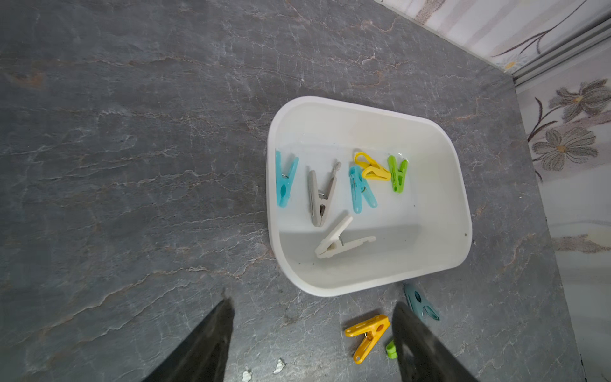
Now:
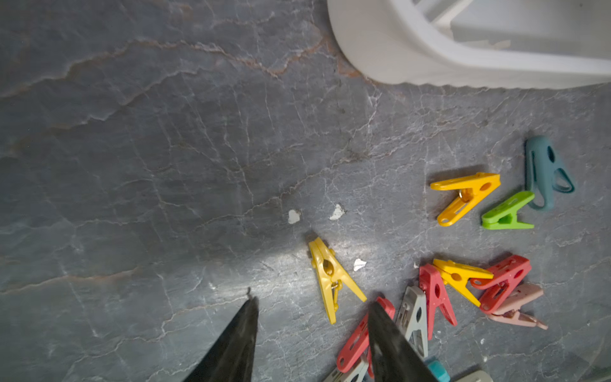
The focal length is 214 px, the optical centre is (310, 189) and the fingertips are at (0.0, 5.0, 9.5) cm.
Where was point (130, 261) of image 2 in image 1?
out of view
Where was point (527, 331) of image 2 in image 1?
out of view
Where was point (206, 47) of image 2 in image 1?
[195, 268]
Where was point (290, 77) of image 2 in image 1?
[247, 276]
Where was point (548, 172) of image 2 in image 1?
[419, 309]
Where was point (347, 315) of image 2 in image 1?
out of view
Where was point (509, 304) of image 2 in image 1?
out of view
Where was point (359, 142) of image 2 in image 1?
[292, 309]
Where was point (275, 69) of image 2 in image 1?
[237, 273]
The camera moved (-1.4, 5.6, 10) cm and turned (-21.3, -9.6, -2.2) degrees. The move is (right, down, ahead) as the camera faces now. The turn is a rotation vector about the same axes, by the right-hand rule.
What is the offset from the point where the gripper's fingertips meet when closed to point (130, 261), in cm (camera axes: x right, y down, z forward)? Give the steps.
Same point in image 1: out of view, so can't triangulate
Depth by eye ≈ 11.6 cm
Right of the camera ≈ -9.8 cm
Down from the camera ≈ 3.7 cm
Offset = (right, down, depth) - fingertips = (-9.8, 3.7, 11.6) - (0.0, 5.0, 9.5) = (-9.8, -1.3, 2.1) cm
Between the fingers? no
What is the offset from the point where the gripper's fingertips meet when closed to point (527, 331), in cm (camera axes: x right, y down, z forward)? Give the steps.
Same point in image 1: out of view, so can't triangulate
Depth by eye ≈ 21.5 cm
Right of the camera ≈ 22.0 cm
Down from the camera ≈ 13.5 cm
Offset = (right, down, depth) - fingertips = (22.0, 13.5, 21.5) - (0.0, 5.0, 9.5) = (22.0, 8.5, 12.0) cm
Between the fingers? no
